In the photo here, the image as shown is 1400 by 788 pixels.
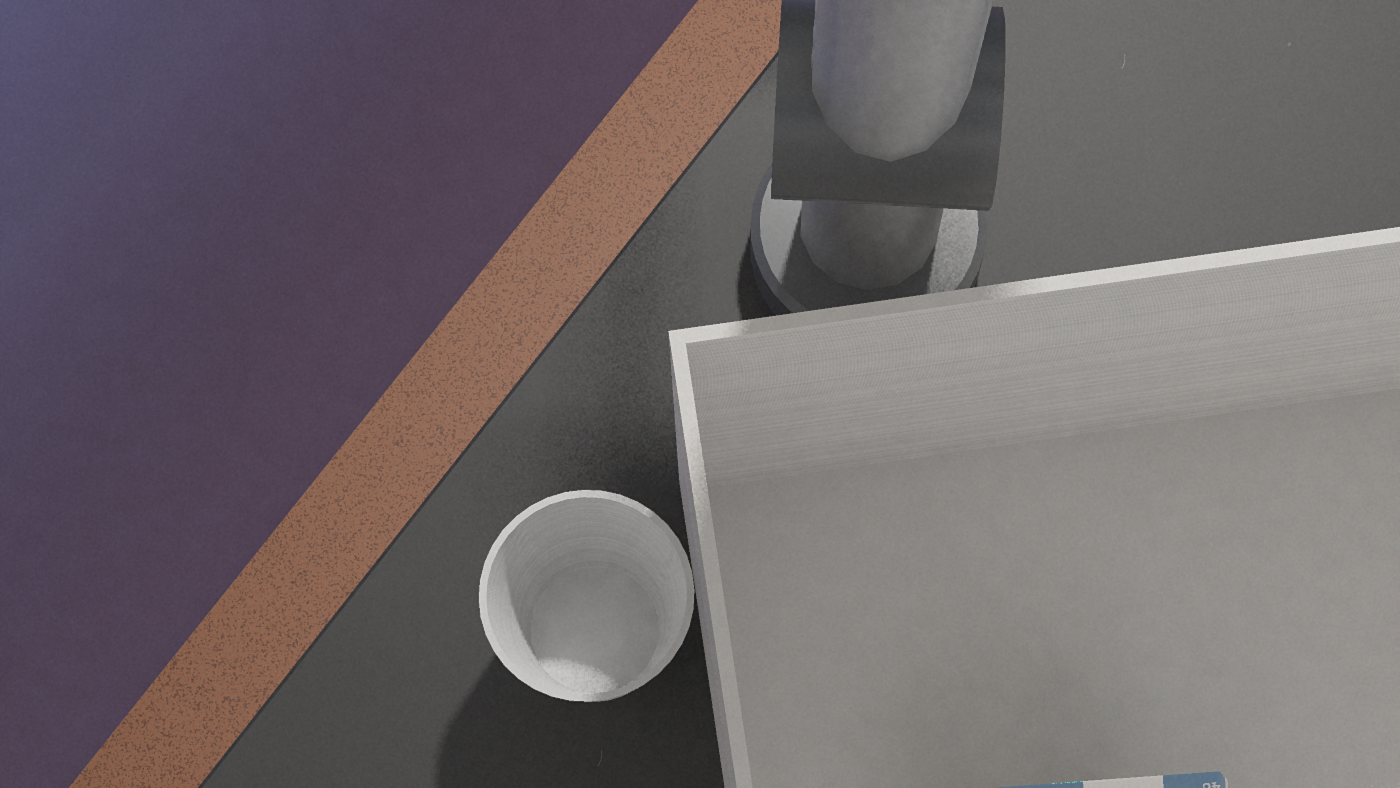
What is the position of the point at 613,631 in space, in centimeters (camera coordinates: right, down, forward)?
(-3.7, 10.1, 120.0)

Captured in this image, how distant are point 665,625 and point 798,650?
60 mm

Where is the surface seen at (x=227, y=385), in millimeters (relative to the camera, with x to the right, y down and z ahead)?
(-276, -5, 1651)

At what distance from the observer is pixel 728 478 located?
3.958ft

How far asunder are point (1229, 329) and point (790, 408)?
173mm

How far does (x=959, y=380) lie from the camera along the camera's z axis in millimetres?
1110

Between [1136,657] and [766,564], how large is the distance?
16.1 cm

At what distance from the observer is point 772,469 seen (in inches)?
47.34

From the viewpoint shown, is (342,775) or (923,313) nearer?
(923,313)

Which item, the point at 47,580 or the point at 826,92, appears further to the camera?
the point at 47,580

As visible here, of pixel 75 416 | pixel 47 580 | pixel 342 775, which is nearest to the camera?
pixel 342 775

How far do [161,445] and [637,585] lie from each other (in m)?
0.500

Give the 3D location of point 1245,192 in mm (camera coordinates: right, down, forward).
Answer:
(242, -89, 1256)

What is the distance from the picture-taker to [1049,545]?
3.968 feet

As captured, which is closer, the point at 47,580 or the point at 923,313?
the point at 923,313

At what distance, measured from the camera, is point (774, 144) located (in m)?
1.053

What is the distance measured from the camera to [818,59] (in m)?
1.002

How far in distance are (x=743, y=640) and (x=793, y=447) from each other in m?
0.089

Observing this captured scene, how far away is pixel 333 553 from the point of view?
1.911 m

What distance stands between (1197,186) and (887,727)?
0.281 metres

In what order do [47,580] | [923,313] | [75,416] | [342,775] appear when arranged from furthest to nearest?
[47,580], [75,416], [342,775], [923,313]

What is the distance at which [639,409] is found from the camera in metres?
1.231

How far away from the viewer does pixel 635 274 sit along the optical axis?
124.8 centimetres
